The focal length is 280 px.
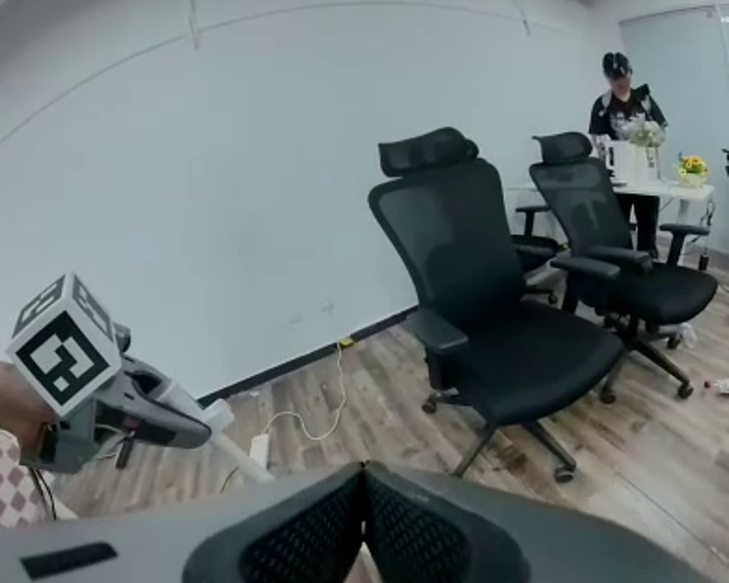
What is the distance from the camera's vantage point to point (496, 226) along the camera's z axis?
3.215 feet

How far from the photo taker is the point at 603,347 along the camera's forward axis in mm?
644

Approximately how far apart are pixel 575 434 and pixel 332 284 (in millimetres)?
1482

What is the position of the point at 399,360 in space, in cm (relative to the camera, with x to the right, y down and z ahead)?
(20.7, 40.0, 159.3)

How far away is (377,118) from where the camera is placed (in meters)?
1.563

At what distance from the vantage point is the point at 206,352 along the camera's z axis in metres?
1.579

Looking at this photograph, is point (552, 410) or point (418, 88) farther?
point (418, 88)

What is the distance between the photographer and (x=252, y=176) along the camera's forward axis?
1.429 m

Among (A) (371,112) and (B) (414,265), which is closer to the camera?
(B) (414,265)

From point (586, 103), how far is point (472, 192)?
2.415 meters

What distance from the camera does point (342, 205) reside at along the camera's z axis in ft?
5.393

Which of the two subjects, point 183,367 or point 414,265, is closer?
point 414,265

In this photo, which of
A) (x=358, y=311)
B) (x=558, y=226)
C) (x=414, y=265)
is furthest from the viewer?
(x=558, y=226)

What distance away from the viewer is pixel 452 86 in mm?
1643

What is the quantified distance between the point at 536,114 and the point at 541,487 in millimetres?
2503

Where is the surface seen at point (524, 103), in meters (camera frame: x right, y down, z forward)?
(1.213, -1.485, 1.832)

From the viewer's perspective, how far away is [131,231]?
1.267 meters

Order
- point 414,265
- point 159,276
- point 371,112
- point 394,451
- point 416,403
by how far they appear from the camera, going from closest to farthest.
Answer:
point 414,265
point 394,451
point 416,403
point 159,276
point 371,112

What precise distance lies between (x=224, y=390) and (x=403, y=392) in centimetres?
117.8

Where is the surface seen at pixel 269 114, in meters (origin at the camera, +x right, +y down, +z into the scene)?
(-0.502, -0.955, 1.370)

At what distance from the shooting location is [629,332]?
3.265 feet

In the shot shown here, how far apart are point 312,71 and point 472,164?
107.3 cm

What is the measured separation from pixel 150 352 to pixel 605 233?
2.507 meters
